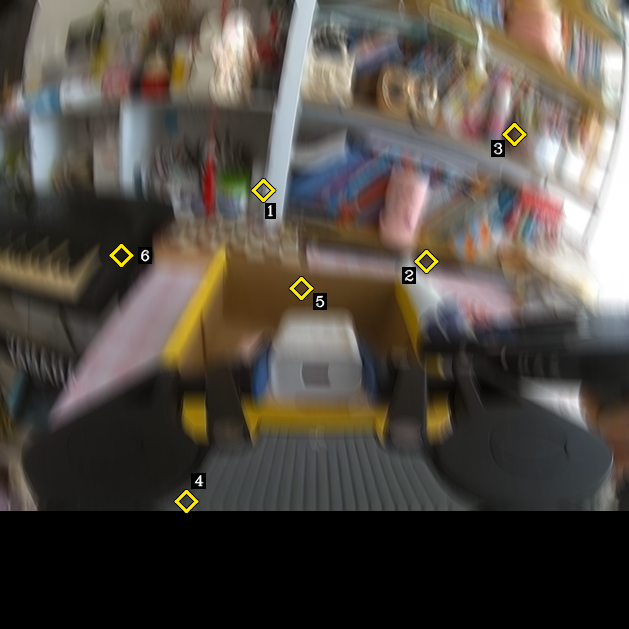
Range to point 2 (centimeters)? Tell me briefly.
I'd say 73.9 cm.

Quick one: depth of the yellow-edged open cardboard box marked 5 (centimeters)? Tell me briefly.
Looks like 38.6 cm.

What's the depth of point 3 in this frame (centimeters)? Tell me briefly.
60.7 cm, roughly.

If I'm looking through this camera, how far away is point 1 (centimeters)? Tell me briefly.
It's about 61.0 cm away.

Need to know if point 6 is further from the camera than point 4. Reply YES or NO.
YES

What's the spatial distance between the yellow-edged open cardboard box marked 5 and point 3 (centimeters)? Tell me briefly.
Best guess: 67.7 cm.

